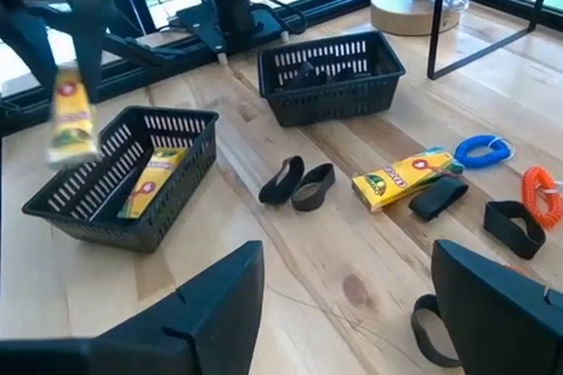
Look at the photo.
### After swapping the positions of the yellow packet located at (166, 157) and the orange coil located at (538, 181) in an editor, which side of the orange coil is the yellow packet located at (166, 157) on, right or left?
right

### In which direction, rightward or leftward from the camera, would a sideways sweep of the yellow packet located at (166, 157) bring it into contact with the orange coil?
rightward

